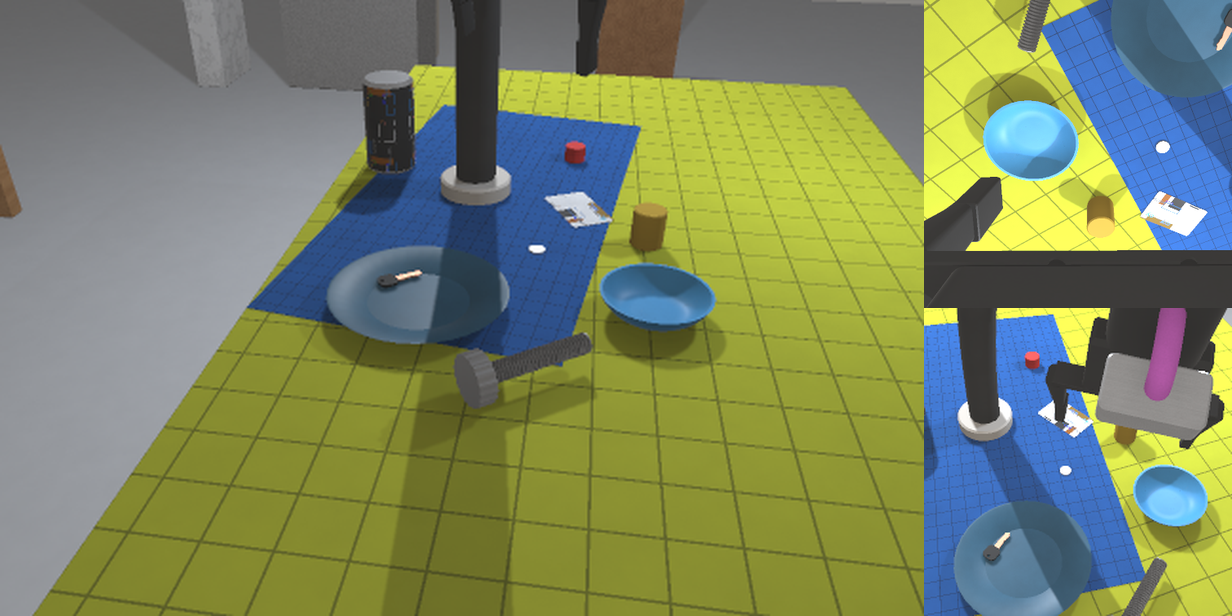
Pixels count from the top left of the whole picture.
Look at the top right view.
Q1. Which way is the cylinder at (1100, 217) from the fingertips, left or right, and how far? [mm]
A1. 28 millimetres left.

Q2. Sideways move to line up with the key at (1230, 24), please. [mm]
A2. 119 millimetres right.

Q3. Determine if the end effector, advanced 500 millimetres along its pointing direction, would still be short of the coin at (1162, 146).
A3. No.

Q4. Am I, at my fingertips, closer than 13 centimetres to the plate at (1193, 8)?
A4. No.

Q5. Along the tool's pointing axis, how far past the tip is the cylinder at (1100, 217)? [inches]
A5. 10.7 inches.

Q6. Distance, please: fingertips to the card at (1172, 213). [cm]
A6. 38.2 centimetres.

